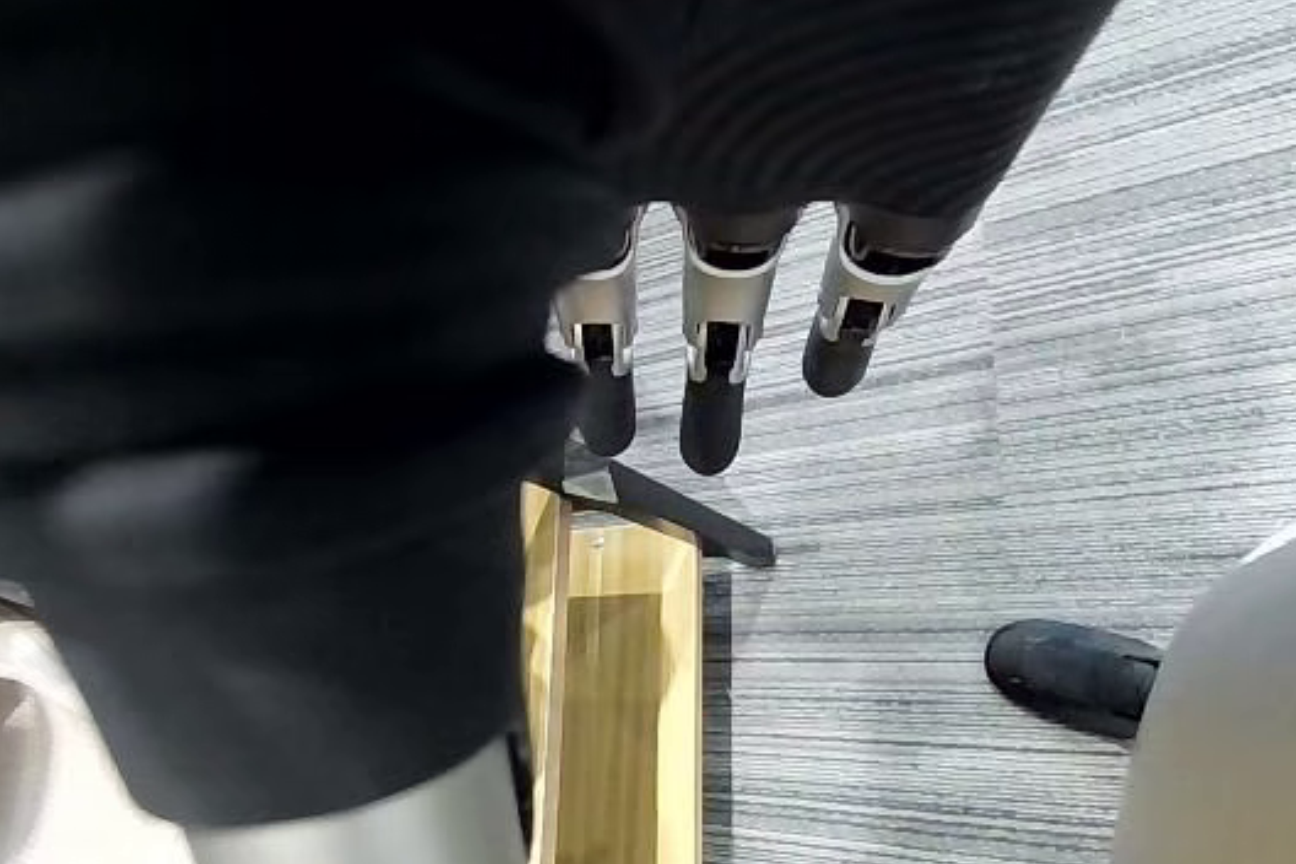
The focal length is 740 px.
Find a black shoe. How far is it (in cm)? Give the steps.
Position in the image: (1078, 676)
Edges: (1052, 717), (1082, 627)
Size in pixels = √((1082 − 1052)² + (717 − 627)²) = 95 px
Physical size ≈ 6.5 cm
Depth = focal length × physical size / size in pixels = 740 × 6.5 / 95 = 50.6 cm
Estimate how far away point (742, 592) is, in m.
0.641
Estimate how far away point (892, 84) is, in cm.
6.6
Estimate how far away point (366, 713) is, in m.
0.051
